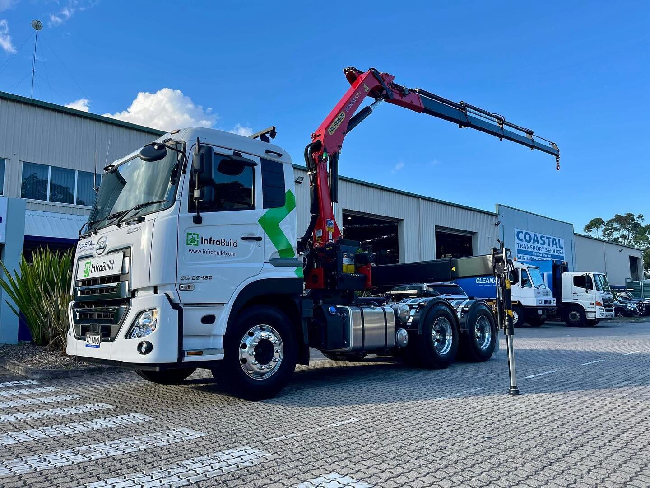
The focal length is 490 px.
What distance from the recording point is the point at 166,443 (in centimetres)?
439

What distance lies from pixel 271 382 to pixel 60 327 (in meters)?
6.09

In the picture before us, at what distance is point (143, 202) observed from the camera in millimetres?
5895

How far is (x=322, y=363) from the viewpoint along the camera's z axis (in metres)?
10.3

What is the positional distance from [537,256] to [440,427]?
37626 mm

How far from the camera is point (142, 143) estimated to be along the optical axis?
17.5m

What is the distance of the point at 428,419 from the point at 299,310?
2260 millimetres

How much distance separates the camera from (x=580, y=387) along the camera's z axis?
729cm

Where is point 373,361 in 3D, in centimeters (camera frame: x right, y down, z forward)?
(105, 250, 1052)

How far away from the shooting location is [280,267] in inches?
257

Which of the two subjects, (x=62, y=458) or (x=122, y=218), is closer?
(x=62, y=458)

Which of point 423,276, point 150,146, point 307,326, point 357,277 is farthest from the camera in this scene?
point 423,276

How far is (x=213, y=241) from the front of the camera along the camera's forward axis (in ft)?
19.2

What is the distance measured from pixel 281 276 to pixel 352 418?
206 cm

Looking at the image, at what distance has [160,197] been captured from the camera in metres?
5.69

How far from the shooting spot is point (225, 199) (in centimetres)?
606

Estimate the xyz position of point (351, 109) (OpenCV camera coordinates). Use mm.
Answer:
(530, -2657, 9711)

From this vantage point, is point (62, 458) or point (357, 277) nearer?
point (62, 458)

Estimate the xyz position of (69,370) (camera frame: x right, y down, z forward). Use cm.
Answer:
(-454, 225, 876)

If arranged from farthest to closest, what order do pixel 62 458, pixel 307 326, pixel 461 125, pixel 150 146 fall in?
pixel 461 125 > pixel 307 326 > pixel 150 146 > pixel 62 458

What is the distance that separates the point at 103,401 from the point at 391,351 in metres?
4.72

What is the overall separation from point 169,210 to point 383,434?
130 inches
